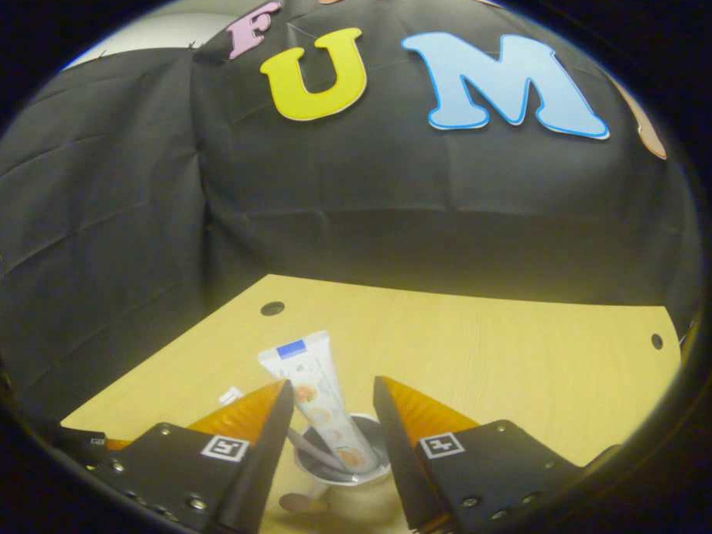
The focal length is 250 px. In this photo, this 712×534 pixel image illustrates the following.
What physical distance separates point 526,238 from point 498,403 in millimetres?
321

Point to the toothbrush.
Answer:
(315, 453)

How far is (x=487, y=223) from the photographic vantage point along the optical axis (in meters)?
0.411

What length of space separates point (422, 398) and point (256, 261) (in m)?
0.782

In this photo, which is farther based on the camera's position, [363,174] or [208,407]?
[363,174]

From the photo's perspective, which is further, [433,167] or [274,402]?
[433,167]

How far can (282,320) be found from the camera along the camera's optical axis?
1.537 ft

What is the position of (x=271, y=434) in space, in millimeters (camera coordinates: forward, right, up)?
(81, -35, -84)

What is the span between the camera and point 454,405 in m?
0.238

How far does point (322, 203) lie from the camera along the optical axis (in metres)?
0.577

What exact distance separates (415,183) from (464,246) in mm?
169

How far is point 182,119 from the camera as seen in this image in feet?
1.915

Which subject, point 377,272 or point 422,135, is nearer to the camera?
point 422,135

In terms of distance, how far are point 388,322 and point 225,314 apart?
1.216ft

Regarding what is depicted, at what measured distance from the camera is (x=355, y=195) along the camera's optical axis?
530 mm

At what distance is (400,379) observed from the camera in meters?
0.295

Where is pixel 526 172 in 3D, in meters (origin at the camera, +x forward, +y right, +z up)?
(0.327, 0.301, 0.186)

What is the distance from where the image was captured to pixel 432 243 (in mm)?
489
